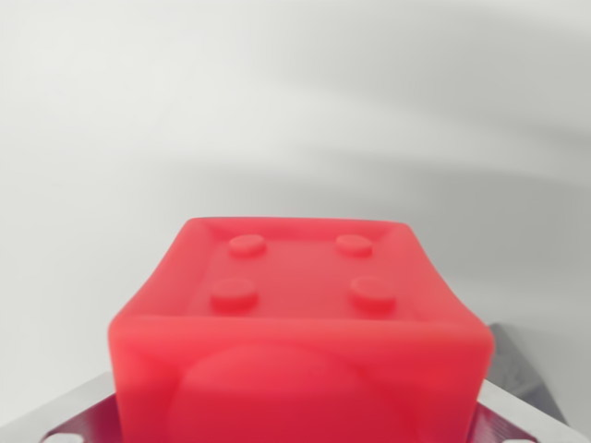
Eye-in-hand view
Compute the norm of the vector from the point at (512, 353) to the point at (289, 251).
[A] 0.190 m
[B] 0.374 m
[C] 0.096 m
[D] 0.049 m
[A] 0.190 m
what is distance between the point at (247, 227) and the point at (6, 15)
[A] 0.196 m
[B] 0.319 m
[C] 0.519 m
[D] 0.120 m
[A] 0.196 m
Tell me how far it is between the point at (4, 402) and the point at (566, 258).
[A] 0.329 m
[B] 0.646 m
[A] 0.329 m
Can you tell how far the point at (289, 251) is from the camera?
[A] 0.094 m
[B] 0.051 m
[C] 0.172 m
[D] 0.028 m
[A] 0.094 m
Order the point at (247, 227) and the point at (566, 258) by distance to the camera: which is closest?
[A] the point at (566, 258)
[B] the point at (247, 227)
[B] the point at (247, 227)
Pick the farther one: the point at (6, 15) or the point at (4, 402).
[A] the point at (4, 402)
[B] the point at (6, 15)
[A] the point at (4, 402)
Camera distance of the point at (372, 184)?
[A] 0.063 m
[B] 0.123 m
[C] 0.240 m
[C] 0.240 m
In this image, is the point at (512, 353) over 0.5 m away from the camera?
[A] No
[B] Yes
[A] No
